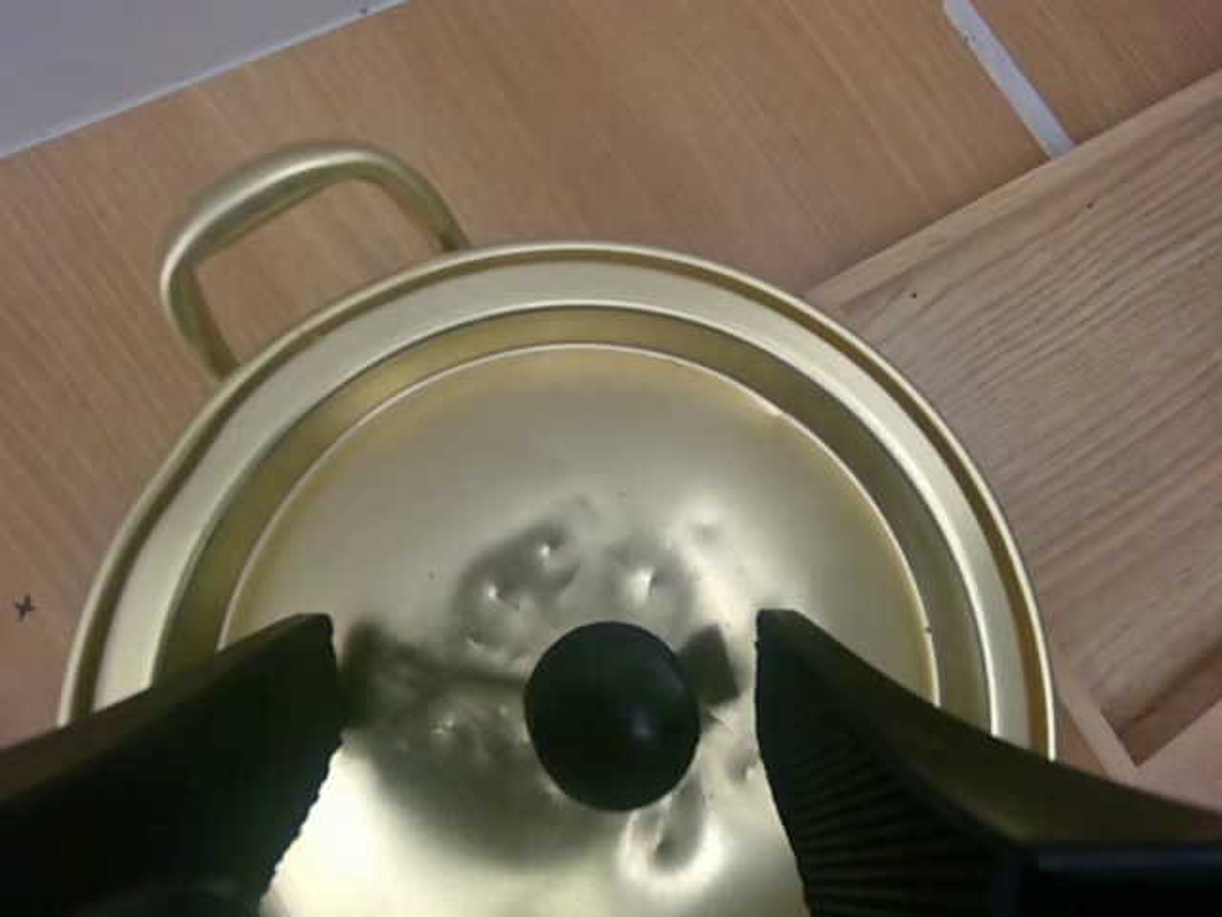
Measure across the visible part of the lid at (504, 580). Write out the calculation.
Actual size ≈ 16.5 cm
Edges: (98, 580), (1024, 580)
Size in pixels = 1024 − 98 = 926 px
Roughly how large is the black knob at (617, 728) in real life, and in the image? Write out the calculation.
Actual size ≈ 2.6 cm
Edges: (575, 631), (649, 801)
Size in pixels = √((649 − 575)² + (801 − 631)²) = 185 px
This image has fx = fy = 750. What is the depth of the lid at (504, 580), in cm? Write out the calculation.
Depth = focal length × actual size ÷ size in pixels = 750 × 16.5 ÷ 926 = 13.4 cm
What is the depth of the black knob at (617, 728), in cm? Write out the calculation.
Depth = focal length × actual size ÷ size in pixels = 750 × 2.6 ÷ 185 = 10.5 cm
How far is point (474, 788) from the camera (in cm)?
12.3
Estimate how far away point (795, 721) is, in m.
0.099
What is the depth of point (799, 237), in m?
0.237
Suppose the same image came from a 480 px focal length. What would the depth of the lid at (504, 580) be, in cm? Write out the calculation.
Depth = focal length × actual size ÷ size in pixels = 480 × 16.5 ÷ 926 = 8.6 cm
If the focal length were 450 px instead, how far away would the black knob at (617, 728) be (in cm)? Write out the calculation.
Depth = focal length × actual size ÷ size in pixels = 450 × 2.6 ÷ 185 = 6.3 cm
